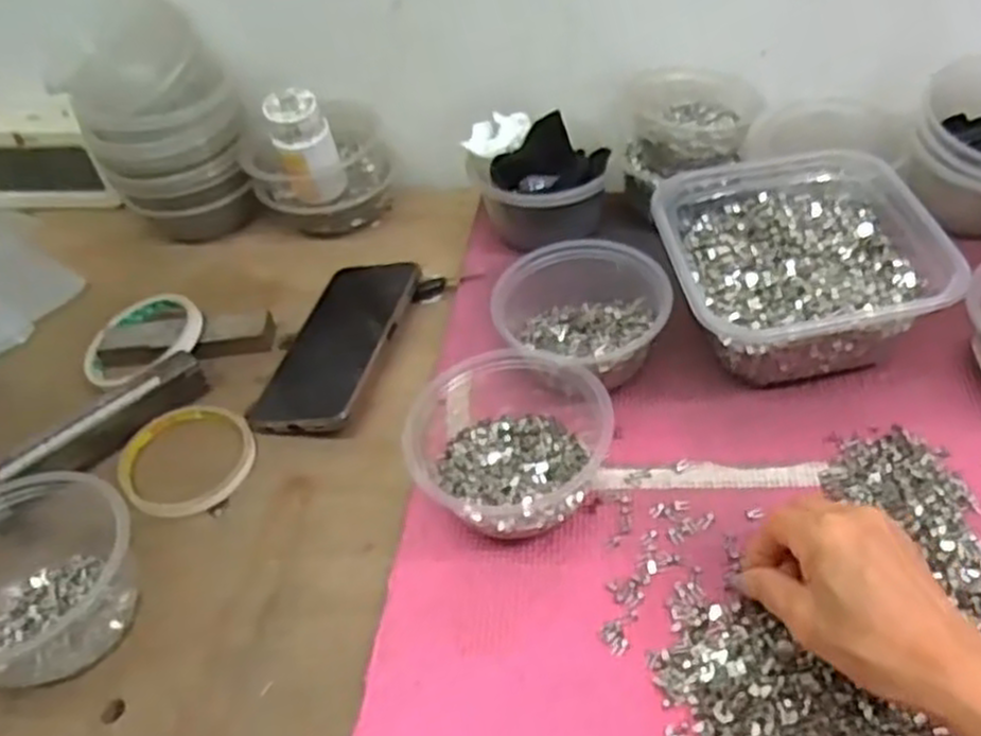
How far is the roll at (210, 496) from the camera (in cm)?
54.7
